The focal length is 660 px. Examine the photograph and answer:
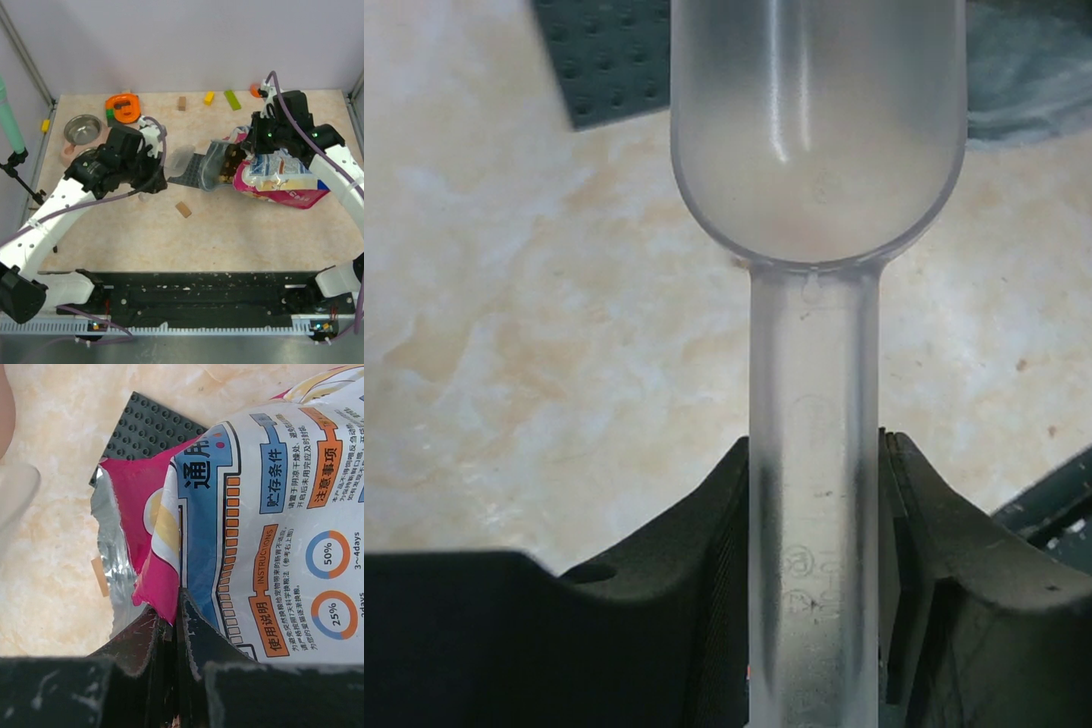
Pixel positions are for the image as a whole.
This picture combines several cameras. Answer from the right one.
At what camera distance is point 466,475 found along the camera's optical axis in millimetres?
344

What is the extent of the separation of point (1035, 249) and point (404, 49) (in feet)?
1.082

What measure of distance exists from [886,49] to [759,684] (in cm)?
11.8

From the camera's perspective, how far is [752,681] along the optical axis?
11.8 centimetres

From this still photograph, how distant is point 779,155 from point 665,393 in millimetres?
237

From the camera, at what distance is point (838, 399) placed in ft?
0.402

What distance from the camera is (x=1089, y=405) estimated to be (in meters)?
0.373

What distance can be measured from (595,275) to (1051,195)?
0.835ft

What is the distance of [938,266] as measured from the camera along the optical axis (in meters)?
0.351

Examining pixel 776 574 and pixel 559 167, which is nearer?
pixel 776 574

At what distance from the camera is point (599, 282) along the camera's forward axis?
33.6 cm

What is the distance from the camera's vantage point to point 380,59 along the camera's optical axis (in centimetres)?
31.3

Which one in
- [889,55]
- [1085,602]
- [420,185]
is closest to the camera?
[1085,602]

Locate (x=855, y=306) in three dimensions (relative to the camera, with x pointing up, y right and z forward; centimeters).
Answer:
(1.1, 2.5, 12.5)

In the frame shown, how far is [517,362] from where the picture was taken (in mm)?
339

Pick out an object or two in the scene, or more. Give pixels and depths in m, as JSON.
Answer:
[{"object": "scoop", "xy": [816, 145], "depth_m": 0.118}]

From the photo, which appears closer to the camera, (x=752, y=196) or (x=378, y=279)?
(x=752, y=196)

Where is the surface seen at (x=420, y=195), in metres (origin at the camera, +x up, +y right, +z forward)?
(0.078, -0.139, 0.323)
